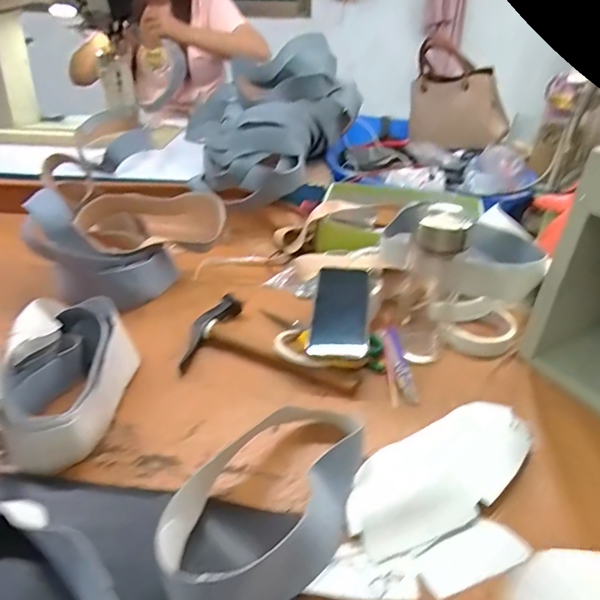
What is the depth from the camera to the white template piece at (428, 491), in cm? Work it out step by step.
Opposite edges: (347, 528), (528, 429)
Real size across the line of sight ≈ 21.0 cm
Size in pixels = √((528 − 347)² + (528 − 429)²) = 206 px
Focal length ≈ 470 px
Distance = focal length × real size ÷ size in pixels = 470 × 21.0 ÷ 206 = 47.9 cm
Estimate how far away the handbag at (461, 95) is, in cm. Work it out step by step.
Opposite edges: (445, 37), (446, 150)
Real size across the line of sight ≈ 29.4 cm
Size in pixels = √((446 − 445)² + (150 − 37)²) = 113 px
Distance = focal length × real size ÷ size in pixels = 470 × 29.4 ÷ 113 = 122.3 cm
